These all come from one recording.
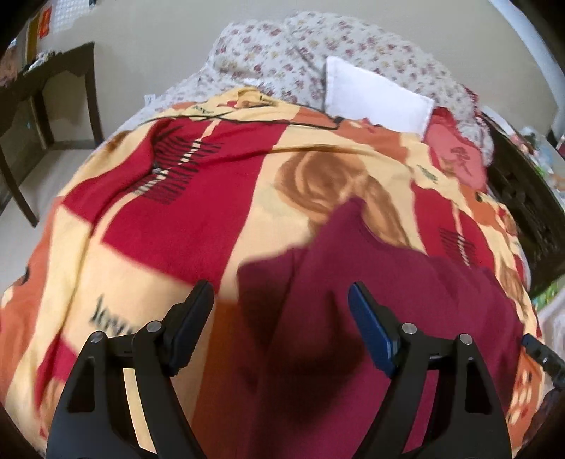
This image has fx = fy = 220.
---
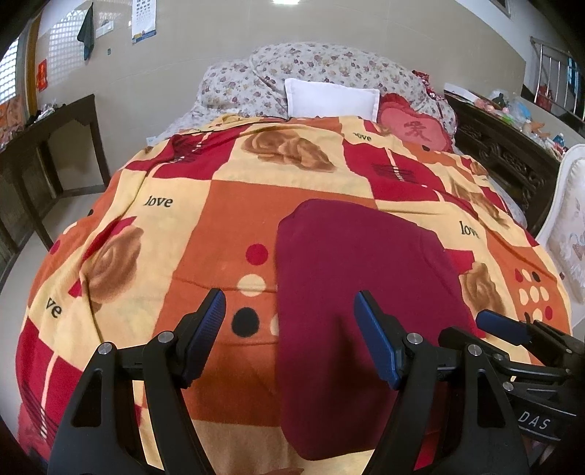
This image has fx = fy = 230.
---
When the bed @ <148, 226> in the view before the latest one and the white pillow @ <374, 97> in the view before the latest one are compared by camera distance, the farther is the white pillow.
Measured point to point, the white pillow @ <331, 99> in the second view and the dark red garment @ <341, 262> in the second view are 84 cm apart.
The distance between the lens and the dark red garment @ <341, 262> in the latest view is 19 cm.
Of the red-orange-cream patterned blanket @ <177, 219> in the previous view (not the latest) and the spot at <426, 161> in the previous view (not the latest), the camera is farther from the spot at <426, 161> in the previous view (not the latest).
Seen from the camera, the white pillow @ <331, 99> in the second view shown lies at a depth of 78 cm.
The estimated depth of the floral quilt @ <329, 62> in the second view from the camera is 76 cm.
